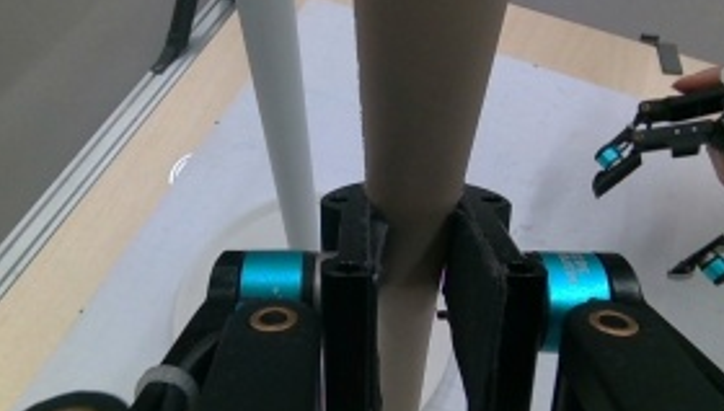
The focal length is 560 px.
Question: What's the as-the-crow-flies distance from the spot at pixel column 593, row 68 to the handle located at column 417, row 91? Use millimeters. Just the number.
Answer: 580

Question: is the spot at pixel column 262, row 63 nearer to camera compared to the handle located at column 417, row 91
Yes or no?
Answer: No

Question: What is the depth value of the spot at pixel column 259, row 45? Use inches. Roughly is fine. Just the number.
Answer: 7

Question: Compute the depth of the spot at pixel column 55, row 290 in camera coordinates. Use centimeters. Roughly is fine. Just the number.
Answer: 44

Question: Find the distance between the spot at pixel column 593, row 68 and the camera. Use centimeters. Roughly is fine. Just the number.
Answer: 59

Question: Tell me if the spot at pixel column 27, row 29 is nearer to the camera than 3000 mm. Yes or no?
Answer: Yes

